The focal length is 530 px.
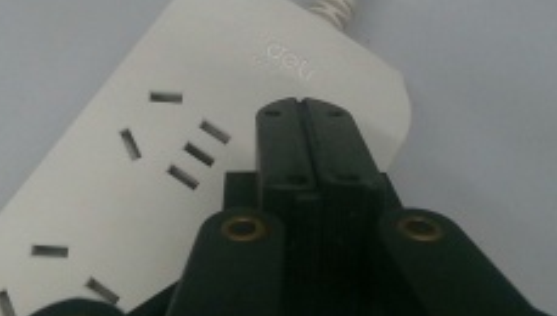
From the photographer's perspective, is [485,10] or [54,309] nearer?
[54,309]

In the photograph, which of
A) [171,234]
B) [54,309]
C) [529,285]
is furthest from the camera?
[529,285]

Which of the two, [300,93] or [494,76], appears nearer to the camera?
[300,93]

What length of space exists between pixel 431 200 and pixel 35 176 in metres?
0.113

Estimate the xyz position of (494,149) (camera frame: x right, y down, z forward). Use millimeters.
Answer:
(68, -3, 173)

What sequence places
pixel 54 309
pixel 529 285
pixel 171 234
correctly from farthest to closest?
pixel 529 285
pixel 171 234
pixel 54 309

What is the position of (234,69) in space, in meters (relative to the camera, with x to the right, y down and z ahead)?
(-0.011, -0.023, 0.134)

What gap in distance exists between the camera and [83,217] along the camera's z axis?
120 mm

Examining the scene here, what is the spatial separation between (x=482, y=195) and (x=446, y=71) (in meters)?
0.041

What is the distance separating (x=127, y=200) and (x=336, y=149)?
0.058m

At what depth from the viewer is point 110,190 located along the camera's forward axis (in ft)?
0.400

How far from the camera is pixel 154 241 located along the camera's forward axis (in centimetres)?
12.0

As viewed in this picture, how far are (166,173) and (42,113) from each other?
5.3cm

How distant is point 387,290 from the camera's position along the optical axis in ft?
0.230

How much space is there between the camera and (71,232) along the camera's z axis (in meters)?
0.118

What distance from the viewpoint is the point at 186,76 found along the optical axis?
0.432 ft

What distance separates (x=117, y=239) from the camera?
0.119m

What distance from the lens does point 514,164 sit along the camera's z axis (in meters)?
0.173

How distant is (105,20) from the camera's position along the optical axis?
16.0cm

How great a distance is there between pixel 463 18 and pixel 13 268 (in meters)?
0.157

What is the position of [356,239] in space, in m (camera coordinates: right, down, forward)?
(0.011, 0.012, 0.079)

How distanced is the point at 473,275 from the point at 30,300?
0.302 feet

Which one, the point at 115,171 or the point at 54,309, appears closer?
the point at 54,309
